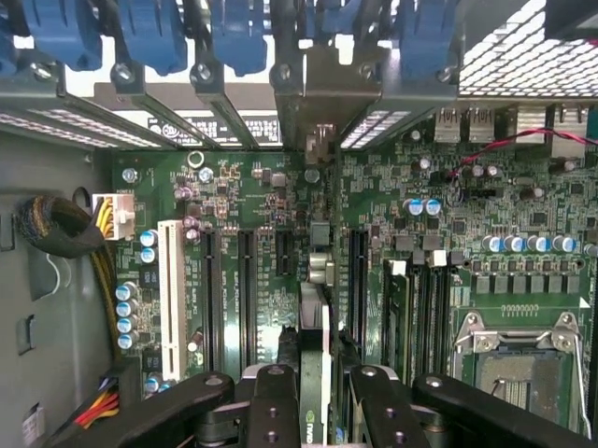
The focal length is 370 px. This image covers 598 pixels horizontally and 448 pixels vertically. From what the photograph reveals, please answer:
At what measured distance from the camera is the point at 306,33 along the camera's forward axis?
8.9 cm

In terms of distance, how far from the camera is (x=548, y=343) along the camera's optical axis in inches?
8.32

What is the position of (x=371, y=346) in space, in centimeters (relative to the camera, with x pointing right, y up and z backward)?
(4.2, -6.8, -21.0)

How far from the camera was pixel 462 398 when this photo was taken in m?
0.091

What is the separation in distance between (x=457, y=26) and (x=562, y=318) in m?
0.195

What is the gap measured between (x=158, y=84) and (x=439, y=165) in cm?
15.8

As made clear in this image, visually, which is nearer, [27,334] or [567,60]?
[567,60]

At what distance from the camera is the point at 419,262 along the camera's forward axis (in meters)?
0.195

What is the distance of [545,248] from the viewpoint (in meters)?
0.202

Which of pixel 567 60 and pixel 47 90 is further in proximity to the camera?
pixel 567 60

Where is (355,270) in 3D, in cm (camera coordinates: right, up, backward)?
(3.2, -2.3, -20.6)

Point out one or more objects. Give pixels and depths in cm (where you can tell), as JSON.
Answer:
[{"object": "motherboard", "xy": [253, 196], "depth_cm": 20.4}, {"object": "blue retaining clips", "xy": [150, 37], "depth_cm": 7.9}, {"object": "gpu", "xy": [315, 372]}]

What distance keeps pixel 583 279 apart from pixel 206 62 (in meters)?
0.234

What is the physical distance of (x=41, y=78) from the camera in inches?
3.60

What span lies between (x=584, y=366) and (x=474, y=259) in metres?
0.094

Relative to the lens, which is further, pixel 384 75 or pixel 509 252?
pixel 509 252

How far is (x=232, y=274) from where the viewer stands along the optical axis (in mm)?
207

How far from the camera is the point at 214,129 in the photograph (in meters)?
0.180
